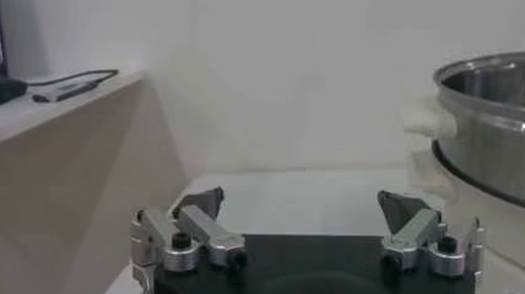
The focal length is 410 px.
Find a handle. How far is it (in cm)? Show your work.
Location: (428, 120)
Endpoints: (401, 117), (453, 117)
Size in pixels = 453 - 401 = 52 px
True size ≈ 4.5 cm
Distance from the camera = focal length × true size / size in pixels = 410 × 4.5 / 52 = 35.5 cm
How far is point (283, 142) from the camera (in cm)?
73.6
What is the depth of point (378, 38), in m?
0.677
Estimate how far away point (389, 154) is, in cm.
71.8
